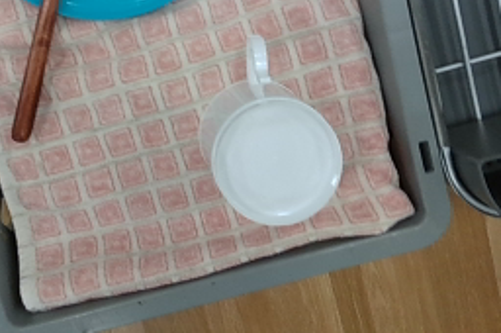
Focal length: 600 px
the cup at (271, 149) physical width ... 61 millimeters
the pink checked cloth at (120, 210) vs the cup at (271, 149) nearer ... the cup
